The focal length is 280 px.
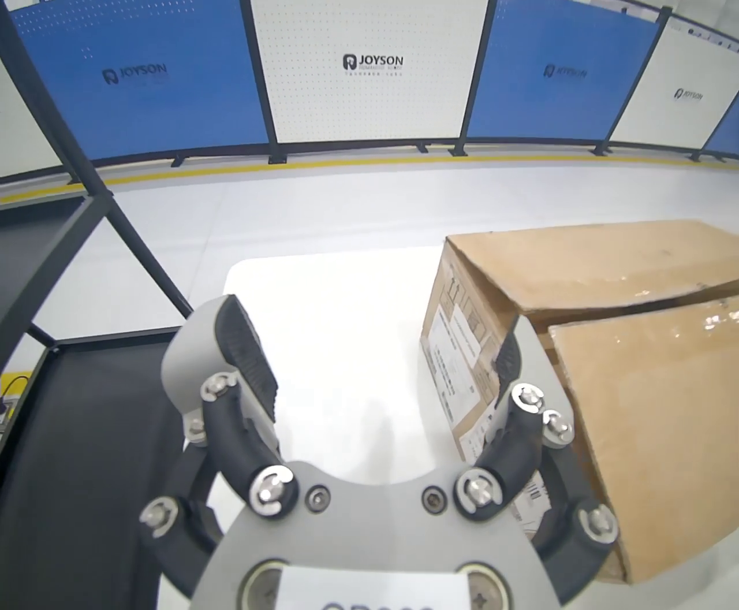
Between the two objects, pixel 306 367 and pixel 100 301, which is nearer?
pixel 306 367

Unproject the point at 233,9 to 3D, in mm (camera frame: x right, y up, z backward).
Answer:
(-807, 1679, -1422)

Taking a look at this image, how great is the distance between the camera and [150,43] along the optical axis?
1.44 m

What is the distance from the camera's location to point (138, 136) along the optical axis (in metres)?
1.79

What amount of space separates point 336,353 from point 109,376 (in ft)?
1.89

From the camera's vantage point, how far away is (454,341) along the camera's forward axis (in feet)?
0.83

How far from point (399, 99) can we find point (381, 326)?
2.19 meters

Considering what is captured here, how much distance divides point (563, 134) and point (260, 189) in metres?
2.54

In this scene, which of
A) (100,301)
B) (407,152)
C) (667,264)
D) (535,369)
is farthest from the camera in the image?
(407,152)

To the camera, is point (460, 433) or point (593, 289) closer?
point (593, 289)

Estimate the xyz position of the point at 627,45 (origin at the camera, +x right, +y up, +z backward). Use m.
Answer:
(1.847, 1.908, -1.731)

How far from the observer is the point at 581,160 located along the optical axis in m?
2.30

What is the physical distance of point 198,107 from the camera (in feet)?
5.75

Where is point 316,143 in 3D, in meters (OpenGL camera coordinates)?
(-0.447, 1.241, -2.075)

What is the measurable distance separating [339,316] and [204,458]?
12.34 inches

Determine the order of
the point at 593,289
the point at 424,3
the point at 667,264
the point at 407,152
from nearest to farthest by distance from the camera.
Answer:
the point at 593,289 < the point at 667,264 < the point at 424,3 < the point at 407,152

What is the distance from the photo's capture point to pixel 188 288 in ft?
4.08

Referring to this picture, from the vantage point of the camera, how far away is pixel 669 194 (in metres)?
2.05

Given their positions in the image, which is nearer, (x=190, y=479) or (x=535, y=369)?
(x=190, y=479)

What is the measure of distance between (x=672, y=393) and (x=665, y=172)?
358.4 centimetres

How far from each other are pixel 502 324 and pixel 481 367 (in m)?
0.04

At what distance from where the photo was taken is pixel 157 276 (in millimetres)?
502

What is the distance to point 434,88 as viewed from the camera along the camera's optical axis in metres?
1.92
